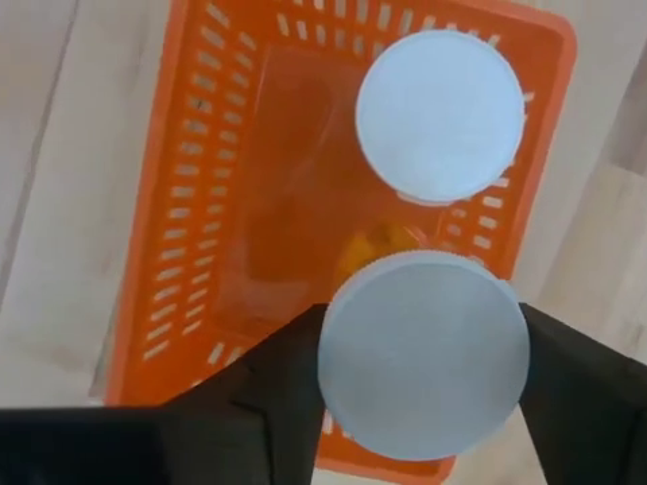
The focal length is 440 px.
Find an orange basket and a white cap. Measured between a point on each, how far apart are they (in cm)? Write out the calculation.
Orange basket: pixel (263, 193), depth: about 18.2 cm
White cap: pixel (440, 108), depth: about 11.5 cm
Gap in the image plane: about 6.5 cm
Depth gap = 18.2 - 11.5 = 6.7 cm
Total distance = sqrt(gap in the image plane^2 + depth gap^2) = sqrt(6.5^2 + 6.7^2) = 9.3 cm
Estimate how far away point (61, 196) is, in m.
0.18
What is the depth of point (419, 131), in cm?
11.6
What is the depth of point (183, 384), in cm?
15.4
